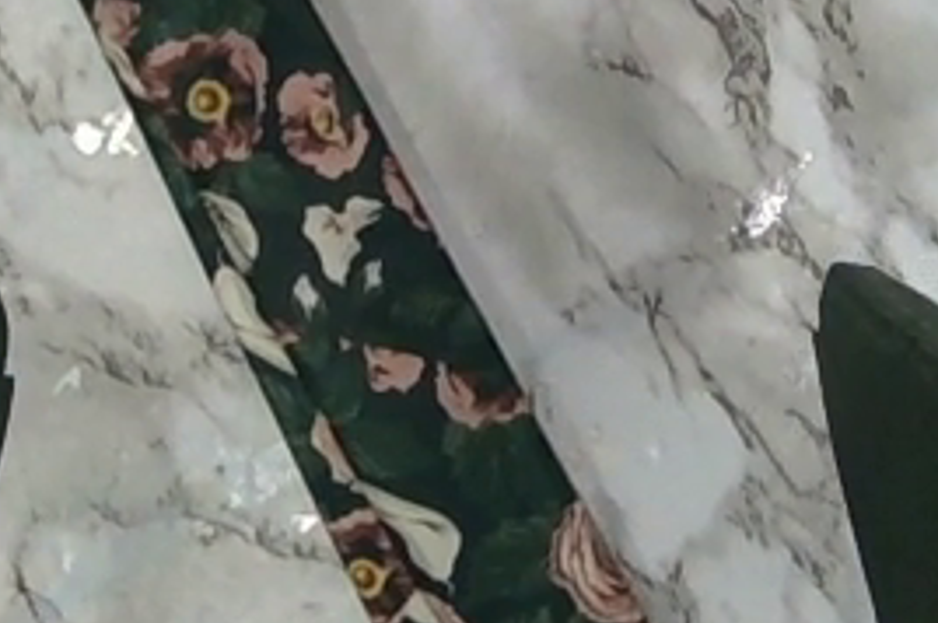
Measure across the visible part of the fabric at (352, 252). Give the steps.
Real size ≈ 3.9 cm
Opposite edges: (229, 318), (423, 215)
Apparent size = √((423 − 229)² + (318 − 215)²) = 220 px
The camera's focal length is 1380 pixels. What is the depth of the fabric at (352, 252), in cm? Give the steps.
Depth = focal length × real size ÷ apparent size = 1380 × 3.9 ÷ 220 = 24.5 cm
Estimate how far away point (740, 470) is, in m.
0.240
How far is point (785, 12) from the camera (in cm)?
23.4
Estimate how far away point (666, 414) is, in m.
0.240
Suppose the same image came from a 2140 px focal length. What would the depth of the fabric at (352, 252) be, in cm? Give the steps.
Depth = focal length × real size ÷ apparent size = 2140 × 3.9 ÷ 220 = 37.9 cm
